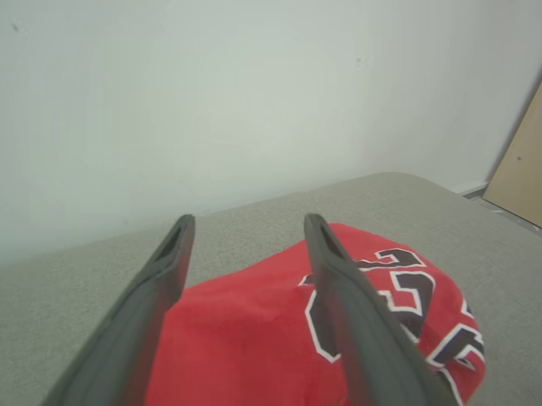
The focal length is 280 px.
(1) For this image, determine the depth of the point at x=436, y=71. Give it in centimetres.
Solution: 71.0 centimetres.
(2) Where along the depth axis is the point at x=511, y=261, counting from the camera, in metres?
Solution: 0.410 metres.
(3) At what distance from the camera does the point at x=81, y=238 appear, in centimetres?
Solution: 47.2 centimetres.
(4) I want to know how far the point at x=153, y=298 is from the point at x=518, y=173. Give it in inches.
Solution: 56.2 inches.
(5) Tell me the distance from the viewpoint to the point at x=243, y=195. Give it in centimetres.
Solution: 60.8 centimetres.
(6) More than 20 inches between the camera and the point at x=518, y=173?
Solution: Yes.
